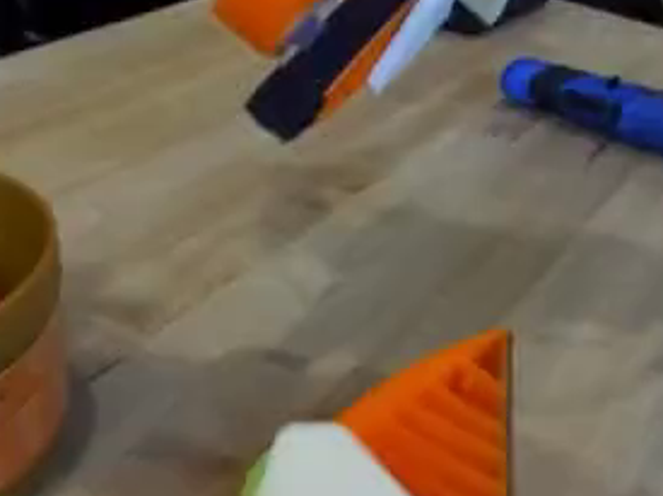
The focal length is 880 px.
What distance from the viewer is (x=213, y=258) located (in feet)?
1.675

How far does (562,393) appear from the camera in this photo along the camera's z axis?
41.4 cm

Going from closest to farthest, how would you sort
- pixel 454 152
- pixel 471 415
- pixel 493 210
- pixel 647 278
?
1. pixel 471 415
2. pixel 647 278
3. pixel 493 210
4. pixel 454 152

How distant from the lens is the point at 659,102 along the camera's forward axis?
643mm

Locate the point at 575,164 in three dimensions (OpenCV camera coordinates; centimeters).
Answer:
(17.8, -6.2, 63.2)

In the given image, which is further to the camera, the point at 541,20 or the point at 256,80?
the point at 541,20

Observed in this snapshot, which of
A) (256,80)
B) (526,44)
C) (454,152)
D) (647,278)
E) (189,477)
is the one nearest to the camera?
(189,477)

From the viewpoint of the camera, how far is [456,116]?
692 mm

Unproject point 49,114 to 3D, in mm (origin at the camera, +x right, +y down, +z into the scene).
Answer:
(-187, -89, 658)

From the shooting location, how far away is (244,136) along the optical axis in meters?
0.644

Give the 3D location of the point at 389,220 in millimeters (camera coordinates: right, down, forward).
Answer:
(37, -17, 554)

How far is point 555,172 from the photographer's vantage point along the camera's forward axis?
0.619 meters

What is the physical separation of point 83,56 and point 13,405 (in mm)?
481

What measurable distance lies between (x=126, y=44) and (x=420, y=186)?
0.311 meters

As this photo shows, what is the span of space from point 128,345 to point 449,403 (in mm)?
324

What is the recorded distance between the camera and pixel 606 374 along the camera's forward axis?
1.401 ft

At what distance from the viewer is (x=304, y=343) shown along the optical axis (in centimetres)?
44.6

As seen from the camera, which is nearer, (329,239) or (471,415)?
(471,415)

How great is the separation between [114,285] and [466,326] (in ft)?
0.604

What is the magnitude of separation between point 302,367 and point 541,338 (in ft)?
0.412

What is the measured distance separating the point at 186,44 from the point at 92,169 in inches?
8.98

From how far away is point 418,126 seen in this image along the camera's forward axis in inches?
26.41
